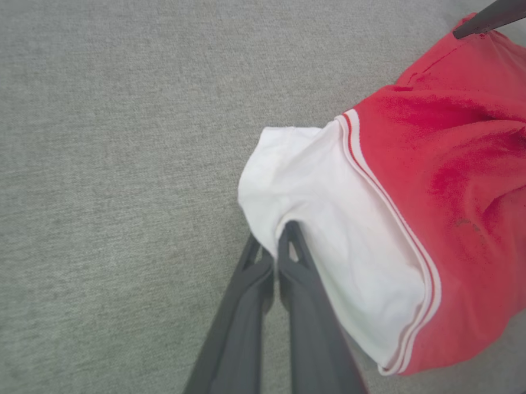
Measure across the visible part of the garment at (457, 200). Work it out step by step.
Actual size ≈ 18.6 cm
Edge pixels: (393, 84), (519, 311)
Size in pixels = √((519 - 393)² + (311 - 84)²) = 260 px
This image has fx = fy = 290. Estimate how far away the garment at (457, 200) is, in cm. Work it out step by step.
Distance = focal length × actual size / size in pixels = 290 × 18.6 / 260 = 20.7 cm
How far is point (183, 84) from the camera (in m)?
0.185
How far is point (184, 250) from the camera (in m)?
0.149
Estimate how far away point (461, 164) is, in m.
0.213
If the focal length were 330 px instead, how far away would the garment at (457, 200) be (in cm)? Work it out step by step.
Distance = focal length × actual size / size in pixels = 330 × 18.6 / 260 = 23.6 cm
